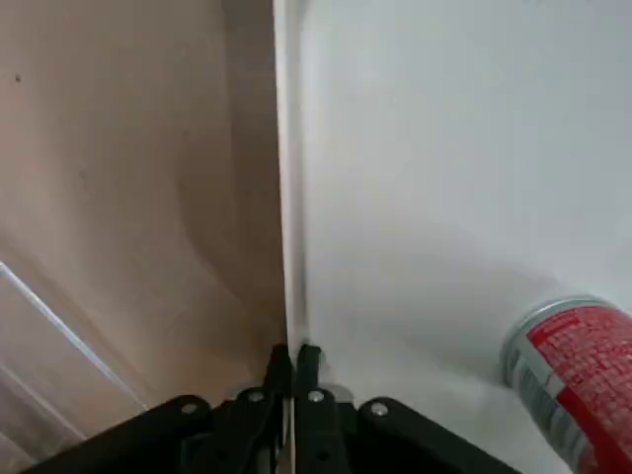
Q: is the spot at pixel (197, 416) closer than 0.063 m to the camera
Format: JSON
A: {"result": false}
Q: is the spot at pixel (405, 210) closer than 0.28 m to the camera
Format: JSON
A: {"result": true}
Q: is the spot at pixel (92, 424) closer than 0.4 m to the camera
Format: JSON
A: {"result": true}
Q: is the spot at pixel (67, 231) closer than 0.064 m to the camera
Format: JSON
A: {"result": false}
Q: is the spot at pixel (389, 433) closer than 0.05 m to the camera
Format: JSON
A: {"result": false}
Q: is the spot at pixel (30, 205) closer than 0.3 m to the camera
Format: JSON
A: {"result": true}
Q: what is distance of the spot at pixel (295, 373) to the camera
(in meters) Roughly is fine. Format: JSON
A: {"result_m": 0.15}
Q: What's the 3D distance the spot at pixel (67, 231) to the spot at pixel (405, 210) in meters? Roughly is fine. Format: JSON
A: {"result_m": 0.13}
